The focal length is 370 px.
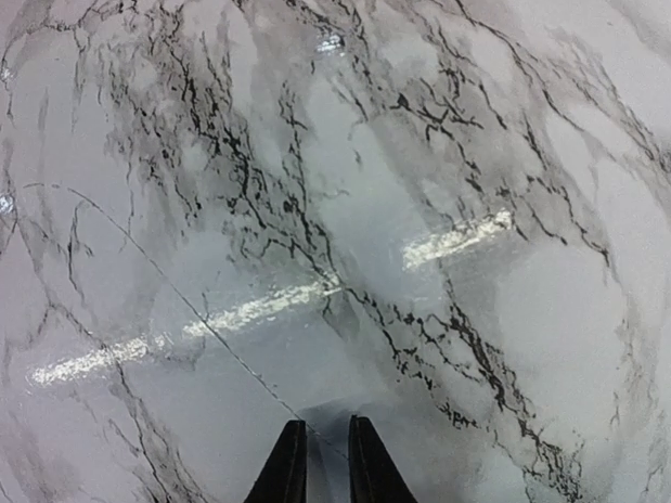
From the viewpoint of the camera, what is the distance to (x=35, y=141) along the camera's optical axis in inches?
4.52

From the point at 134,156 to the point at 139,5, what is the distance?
7.0 centimetres

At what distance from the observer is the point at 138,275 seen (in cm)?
10.5

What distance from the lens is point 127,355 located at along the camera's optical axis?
104 millimetres

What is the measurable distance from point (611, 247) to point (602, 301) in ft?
0.055

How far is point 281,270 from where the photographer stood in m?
0.101

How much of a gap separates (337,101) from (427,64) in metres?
0.030

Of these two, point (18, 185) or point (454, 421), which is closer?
point (454, 421)

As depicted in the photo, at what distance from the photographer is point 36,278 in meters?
0.110

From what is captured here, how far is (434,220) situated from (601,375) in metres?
0.072

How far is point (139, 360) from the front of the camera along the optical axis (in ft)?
0.339

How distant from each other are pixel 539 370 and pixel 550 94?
0.273 ft

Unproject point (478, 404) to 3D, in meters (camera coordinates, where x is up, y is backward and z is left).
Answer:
(-0.043, -0.093, -0.040)

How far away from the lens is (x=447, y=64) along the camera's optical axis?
10.1cm

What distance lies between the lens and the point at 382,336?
0.097 metres

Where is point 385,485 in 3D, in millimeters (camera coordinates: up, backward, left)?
(-46, -63, -10)

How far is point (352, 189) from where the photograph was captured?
101mm

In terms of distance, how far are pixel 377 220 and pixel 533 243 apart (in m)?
0.045

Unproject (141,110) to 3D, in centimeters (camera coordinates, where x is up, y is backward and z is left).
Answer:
(4.8, -11.0, 6.6)
